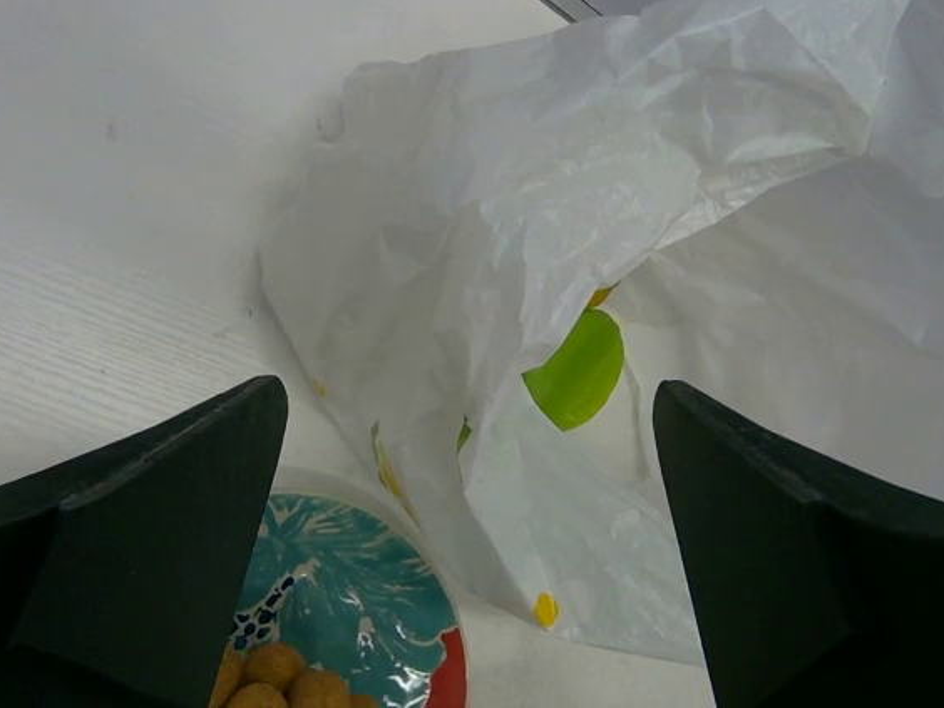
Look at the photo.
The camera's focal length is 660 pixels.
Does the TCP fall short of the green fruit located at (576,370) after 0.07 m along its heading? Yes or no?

Yes.

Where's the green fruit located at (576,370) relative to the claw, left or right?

Right.

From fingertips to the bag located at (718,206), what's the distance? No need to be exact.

Around 18 cm.

